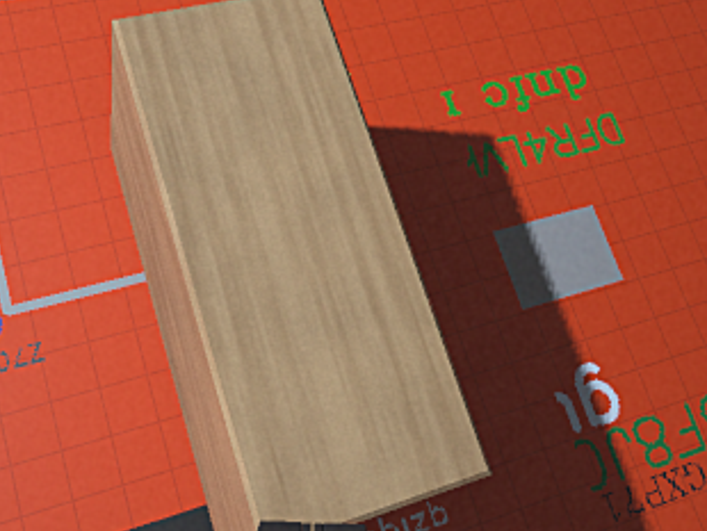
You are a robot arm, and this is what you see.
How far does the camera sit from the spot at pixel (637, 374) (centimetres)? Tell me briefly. The spot at pixel (637, 374) sits 37.5cm from the camera.
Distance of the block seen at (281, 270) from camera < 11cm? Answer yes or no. no
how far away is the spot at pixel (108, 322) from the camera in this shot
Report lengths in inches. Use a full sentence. The z-distance from the camera to the spot at pixel (108, 322) is 12.9in.
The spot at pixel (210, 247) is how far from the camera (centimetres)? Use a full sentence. The camera sees the spot at pixel (210, 247) at a depth of 24.0cm.
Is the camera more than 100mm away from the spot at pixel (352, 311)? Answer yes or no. yes
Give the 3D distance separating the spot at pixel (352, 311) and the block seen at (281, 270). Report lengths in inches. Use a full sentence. In the real scene, the spot at pixel (352, 311) and the block seen at (281, 270) are separated by 0.9in, point to point.
